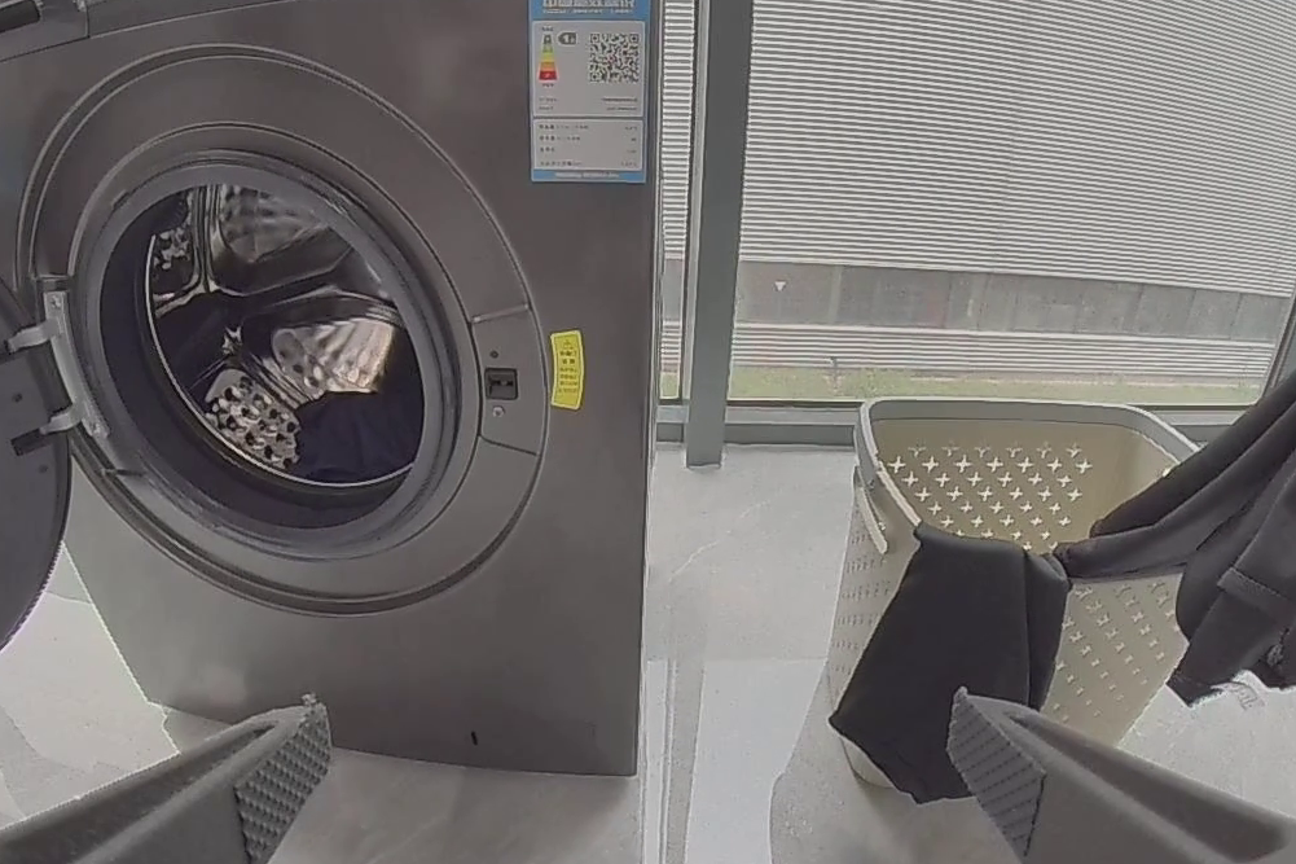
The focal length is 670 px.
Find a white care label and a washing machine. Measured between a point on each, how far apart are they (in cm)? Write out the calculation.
White care label: pixel (588, 68), depth ≈ 35.2 cm
Washing machine: pixel (311, 316), depth ≈ 57.5 cm
Difference in the image plane ≈ 29.0 cm
Depth difference = 57.5 − 35.2 = 22.3 cm
Total distance = √(difference in the image plane² + depth difference²) = √(29.0² + 22.3²) = 36.6 cm
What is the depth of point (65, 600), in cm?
79.4
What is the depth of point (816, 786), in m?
0.63
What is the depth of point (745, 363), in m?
1.30
